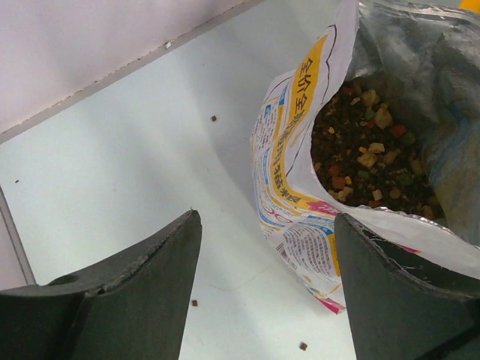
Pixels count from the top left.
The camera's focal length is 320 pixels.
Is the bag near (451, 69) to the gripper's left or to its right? Right
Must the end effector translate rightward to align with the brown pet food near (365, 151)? Yes
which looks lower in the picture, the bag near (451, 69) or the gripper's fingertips The gripper's fingertips
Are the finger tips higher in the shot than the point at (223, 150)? No
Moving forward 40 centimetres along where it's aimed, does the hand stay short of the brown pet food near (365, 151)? No
